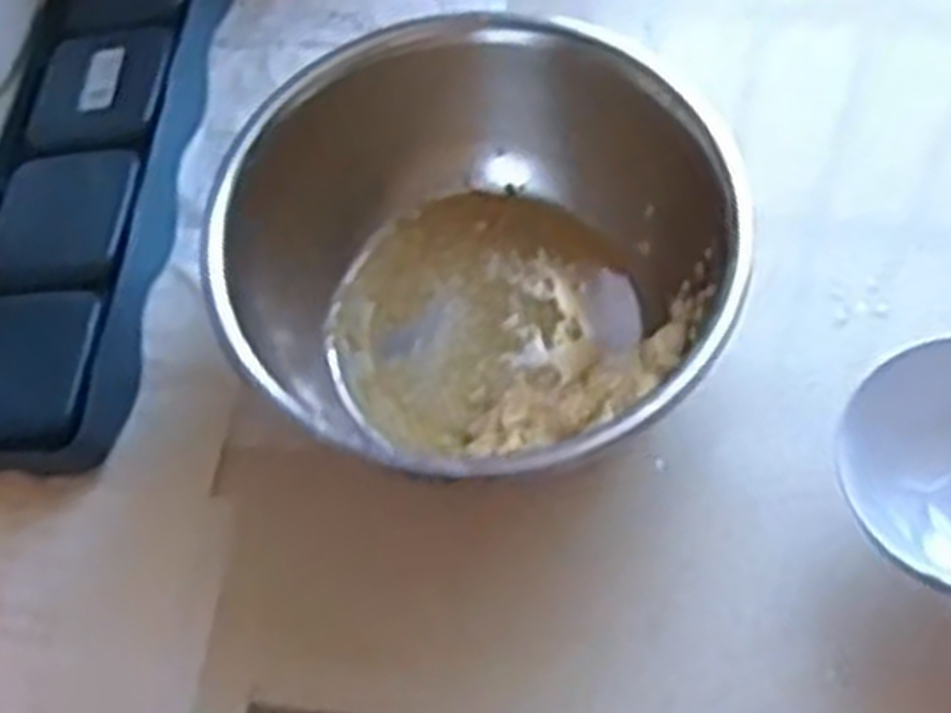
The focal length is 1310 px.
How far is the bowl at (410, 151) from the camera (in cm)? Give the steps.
Edge pixels: (201, 247), (754, 247)
Physical span ≈ 27.9 cm
Span in the image = 754 - 201 = 553 px
Depth = focal length * physical span / span in the image = 1310 * 27.9 / 553 = 66.1 cm
